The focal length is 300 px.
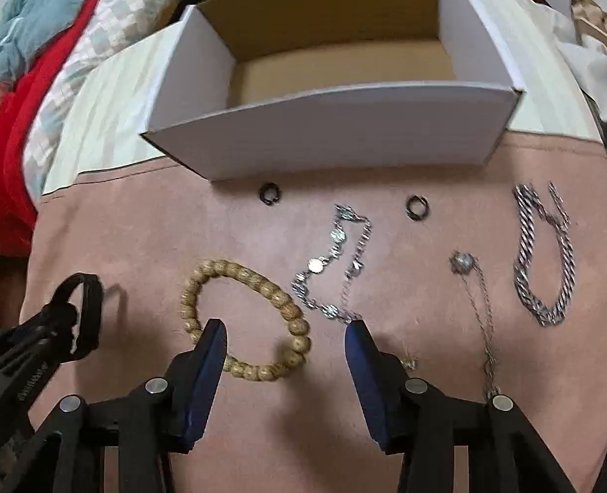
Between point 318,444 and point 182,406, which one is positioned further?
point 318,444

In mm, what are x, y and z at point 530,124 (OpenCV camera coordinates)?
(150, -80, 146)

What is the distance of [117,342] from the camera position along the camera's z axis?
0.638 ft

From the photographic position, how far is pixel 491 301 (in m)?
0.14

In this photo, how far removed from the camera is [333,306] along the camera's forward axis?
160 mm

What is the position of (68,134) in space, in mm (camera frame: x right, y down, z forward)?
(-302, -148, 286)

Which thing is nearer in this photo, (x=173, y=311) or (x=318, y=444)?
(x=318, y=444)

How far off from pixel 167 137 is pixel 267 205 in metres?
0.07

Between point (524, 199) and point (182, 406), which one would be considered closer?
point (182, 406)

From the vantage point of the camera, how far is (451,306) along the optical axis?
14.3cm

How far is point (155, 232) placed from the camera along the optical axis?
0.669 feet

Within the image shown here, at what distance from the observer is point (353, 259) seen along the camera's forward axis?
0.16m

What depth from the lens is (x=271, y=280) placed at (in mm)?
172

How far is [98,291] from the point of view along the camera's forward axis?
0.18 metres

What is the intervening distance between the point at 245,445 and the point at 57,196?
0.32 meters

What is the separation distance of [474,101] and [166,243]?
0.20m

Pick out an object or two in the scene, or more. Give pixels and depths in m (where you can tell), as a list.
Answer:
- silver charm chain [337, 260]
- white box [337, 122]: 0.134 m
- pendant necklace [475, 299]
- heavy link chain [544, 255]
- wooden bead bracelet [248, 314]

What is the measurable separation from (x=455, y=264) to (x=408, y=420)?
0.10 m
